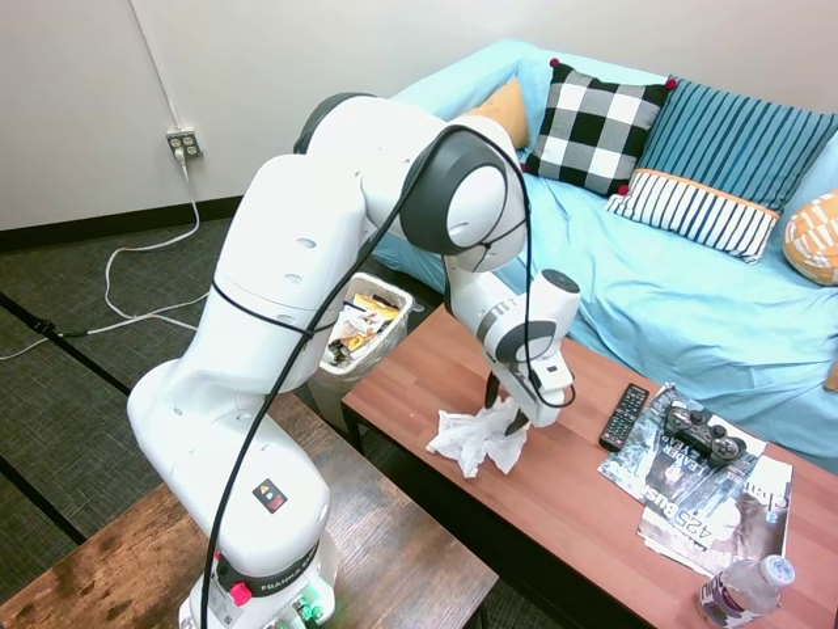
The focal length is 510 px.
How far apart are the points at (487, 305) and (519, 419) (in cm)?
27.2
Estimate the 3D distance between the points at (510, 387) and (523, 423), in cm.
7.6
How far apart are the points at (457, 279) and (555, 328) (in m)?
0.17
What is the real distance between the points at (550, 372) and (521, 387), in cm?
7.6
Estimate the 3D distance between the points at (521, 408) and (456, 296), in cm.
26.3
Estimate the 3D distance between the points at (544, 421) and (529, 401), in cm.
4.2
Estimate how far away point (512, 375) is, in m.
0.93
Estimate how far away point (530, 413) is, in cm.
89.6
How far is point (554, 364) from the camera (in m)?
0.86
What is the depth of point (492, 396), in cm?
101.9
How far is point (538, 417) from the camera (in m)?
0.87
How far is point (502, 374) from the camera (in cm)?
95.8
